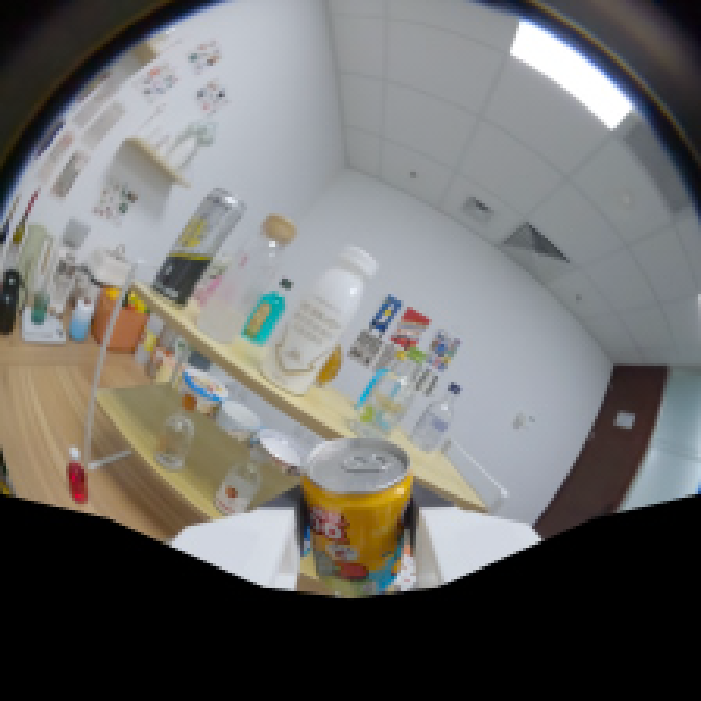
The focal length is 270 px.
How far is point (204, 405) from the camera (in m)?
0.622
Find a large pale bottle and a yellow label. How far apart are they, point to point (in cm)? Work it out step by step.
Large pale bottle: pixel (323, 320), depth ≈ 23.8 cm
Yellow label: pixel (195, 239), depth ≈ 24.6 cm
Difference in the image plane ≈ 17.5 cm
Depth difference = 24.6 - 23.8 = 0.8 cm
Total distance = √(difference in the image plane² + depth difference²) = √(17.5² + 0.8²) = 17.5 cm
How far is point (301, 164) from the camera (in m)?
1.550
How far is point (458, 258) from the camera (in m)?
2.049
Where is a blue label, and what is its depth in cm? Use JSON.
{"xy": [267, 314], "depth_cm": 35.3}
